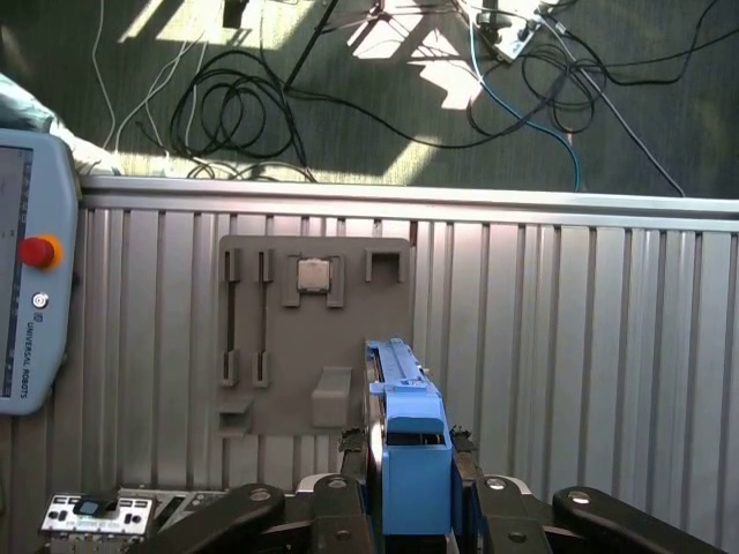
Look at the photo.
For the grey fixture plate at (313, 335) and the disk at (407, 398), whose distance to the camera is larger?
grey fixture plate
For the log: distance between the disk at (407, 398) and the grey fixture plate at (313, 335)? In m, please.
0.355
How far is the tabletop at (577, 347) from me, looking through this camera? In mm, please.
503
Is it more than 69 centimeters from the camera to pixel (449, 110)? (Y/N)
Y.
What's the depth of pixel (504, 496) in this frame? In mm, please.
108
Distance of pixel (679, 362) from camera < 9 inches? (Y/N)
N.
